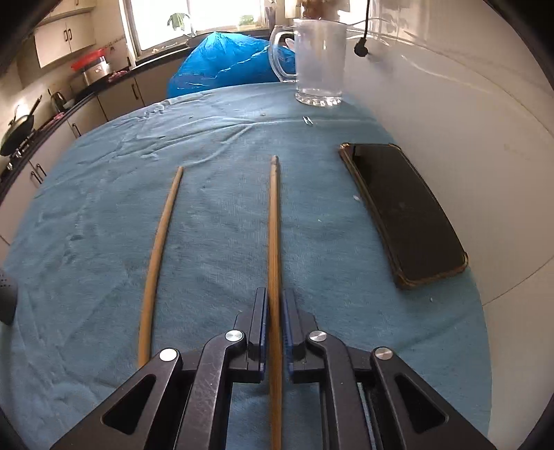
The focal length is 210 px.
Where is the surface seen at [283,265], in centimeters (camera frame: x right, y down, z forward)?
(0.6, 1.8, 14.2)

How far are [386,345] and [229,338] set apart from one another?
0.098 meters

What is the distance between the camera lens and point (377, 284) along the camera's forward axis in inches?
5.14

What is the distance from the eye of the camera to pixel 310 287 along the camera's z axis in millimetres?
132

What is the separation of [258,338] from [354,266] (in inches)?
3.53

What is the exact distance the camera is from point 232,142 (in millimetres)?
224

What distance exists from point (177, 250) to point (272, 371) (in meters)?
0.109

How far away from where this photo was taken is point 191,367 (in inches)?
2.44

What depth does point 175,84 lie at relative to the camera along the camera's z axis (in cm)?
44.7

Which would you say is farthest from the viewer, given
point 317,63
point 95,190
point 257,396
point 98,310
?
point 317,63

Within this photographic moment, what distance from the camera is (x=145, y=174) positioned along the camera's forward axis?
20.5 centimetres

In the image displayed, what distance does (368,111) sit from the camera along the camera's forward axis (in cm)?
27.5

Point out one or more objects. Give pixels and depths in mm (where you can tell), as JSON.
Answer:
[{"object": "black phone", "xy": [402, 211], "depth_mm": 153}, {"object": "wooden chopstick", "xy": [275, 242], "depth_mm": 149}, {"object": "blue plastic bag", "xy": [225, 62], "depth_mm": 488}, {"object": "blue cloth", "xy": [225, 277], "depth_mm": 138}, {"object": "clear glass mug", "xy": [319, 59]}]

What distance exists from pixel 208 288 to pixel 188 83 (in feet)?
2.075

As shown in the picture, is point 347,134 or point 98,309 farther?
point 347,134

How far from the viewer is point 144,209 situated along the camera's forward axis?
6.92 inches

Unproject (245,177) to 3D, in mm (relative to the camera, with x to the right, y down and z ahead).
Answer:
(-26, -57, 190)

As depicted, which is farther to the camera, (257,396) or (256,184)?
(256,184)
